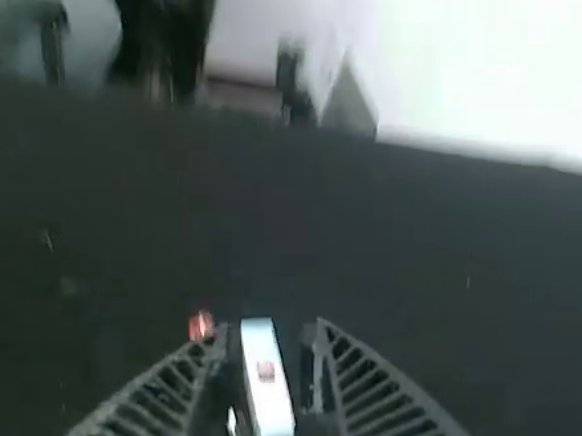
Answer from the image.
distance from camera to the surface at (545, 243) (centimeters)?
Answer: about 41.2 cm
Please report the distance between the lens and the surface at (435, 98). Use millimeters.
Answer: about 856 mm
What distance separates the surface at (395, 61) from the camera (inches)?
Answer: about 38.3 in
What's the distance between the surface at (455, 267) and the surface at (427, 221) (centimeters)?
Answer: about 3.9 cm
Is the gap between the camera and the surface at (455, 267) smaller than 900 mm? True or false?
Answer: true
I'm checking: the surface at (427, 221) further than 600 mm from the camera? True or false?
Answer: false
